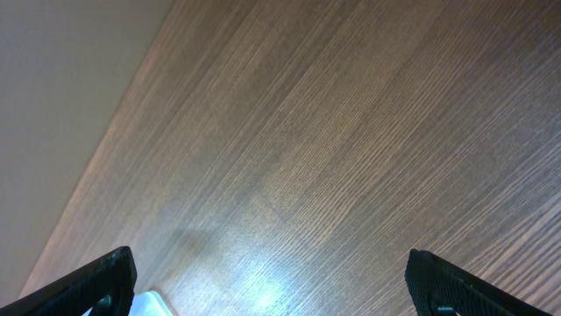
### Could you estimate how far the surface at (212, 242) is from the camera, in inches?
14.6in.

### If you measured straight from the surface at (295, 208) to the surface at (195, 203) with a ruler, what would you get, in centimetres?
14.5cm.

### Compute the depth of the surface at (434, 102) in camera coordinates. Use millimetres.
275mm.

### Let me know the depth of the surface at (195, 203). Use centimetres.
38.6cm.

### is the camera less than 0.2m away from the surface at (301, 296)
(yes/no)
No.

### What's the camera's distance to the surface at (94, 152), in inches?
19.1in.

